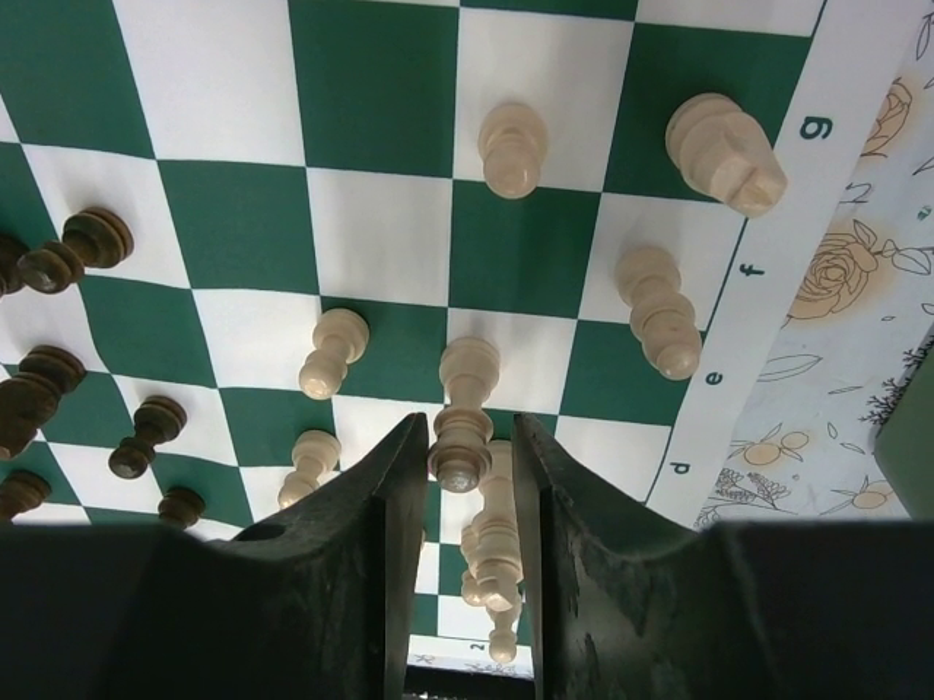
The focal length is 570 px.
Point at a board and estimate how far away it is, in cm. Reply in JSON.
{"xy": [280, 146], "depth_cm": 14.1}
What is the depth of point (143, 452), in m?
0.181
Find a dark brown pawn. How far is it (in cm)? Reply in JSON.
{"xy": [161, 419], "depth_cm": 19.0}
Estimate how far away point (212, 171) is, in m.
0.145
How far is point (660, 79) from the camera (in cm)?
12.6
